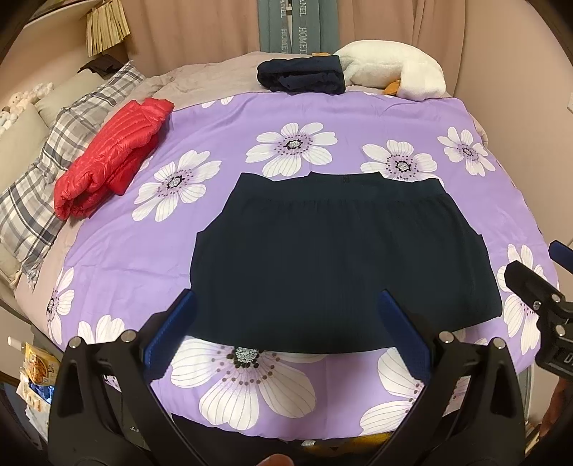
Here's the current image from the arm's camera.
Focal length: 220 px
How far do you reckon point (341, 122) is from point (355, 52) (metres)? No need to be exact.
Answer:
0.36
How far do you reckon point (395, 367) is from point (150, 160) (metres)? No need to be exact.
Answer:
0.82
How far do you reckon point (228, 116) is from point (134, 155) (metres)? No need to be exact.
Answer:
0.34
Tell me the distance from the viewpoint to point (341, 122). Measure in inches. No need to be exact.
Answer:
25
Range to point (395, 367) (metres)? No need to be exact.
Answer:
0.24
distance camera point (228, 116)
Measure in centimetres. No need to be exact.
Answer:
66
